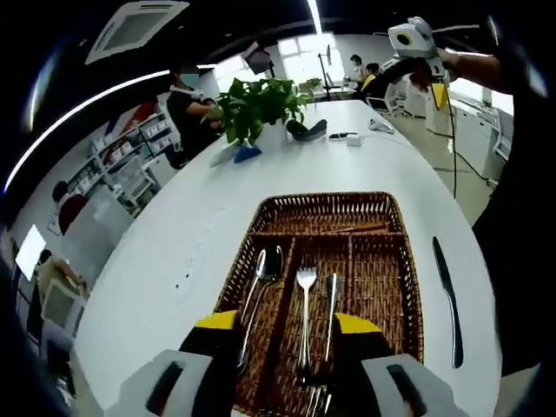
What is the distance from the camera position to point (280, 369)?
177 millimetres

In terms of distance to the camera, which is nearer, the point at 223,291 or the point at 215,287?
the point at 223,291

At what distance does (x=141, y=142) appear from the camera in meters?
2.181

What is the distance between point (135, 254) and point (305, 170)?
24.43 inches

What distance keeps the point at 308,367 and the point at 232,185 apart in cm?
53.5

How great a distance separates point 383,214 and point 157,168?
2.804 metres

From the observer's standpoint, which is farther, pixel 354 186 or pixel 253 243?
pixel 354 186

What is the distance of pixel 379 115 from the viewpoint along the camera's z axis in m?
0.833

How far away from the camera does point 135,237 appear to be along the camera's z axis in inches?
20.85

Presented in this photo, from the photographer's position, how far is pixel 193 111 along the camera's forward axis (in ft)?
3.312

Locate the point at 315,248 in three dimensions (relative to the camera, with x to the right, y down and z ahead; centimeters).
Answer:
(4.2, 3.6, 28.5)

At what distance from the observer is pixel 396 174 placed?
0.408 metres

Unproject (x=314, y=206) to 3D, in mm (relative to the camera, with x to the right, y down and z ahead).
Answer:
(50, -36, 349)

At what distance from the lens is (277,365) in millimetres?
181

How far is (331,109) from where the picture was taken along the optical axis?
1.136 m

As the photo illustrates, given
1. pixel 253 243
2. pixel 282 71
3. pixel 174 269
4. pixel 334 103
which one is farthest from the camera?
pixel 282 71

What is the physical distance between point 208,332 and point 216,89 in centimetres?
624.6

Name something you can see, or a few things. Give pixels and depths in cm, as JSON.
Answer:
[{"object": "fork", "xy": [305, 304], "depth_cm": 23.1}, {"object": "white table", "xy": [174, 252], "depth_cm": 40.1}, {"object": "spoon", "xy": [265, 274], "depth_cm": 27.1}, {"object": "knife", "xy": [330, 308], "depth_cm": 22.1}, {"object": "wicker tray", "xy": [405, 287], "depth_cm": 20.4}]
